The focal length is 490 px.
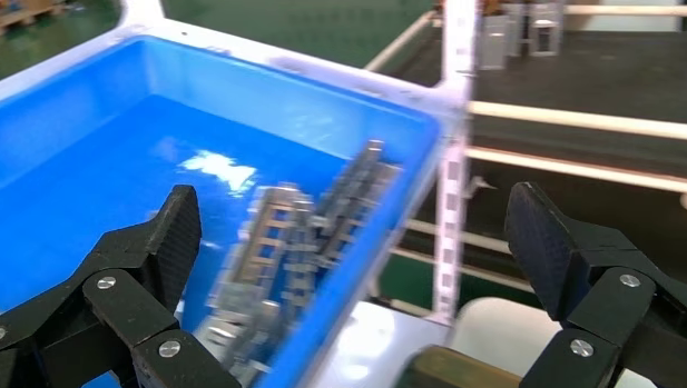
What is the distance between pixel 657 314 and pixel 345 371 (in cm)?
63.9

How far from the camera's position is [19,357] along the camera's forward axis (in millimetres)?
86

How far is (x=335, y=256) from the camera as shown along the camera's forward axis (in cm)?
36.7

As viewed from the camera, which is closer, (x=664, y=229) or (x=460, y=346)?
(x=460, y=346)

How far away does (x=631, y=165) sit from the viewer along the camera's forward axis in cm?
92.6

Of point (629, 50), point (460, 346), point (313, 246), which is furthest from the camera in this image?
point (629, 50)

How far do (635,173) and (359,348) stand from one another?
24.25 inches

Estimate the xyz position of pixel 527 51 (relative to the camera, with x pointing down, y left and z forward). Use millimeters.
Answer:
(-395, -505, 1338)

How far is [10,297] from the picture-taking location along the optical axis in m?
0.35

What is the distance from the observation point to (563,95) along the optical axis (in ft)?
3.65

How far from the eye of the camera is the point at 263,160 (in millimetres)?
474

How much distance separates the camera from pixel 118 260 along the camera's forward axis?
0.11 m

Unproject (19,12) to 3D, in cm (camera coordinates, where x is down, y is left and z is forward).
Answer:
(-169.7, 302.9, 430.3)

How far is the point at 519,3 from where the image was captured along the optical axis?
1.27 meters

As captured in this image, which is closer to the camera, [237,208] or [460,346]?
[237,208]

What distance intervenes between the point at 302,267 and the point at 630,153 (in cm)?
82.7

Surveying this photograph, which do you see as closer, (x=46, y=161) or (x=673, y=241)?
(x=46, y=161)

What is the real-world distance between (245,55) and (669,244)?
1.26 metres

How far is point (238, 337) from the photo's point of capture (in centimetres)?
30.3

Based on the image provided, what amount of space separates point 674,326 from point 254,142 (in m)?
0.43

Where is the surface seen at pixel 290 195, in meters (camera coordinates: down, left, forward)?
(0.001, 0.046, 0.408)

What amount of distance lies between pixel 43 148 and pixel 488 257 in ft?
3.47

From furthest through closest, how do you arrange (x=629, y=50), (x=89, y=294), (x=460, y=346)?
(x=629, y=50), (x=460, y=346), (x=89, y=294)
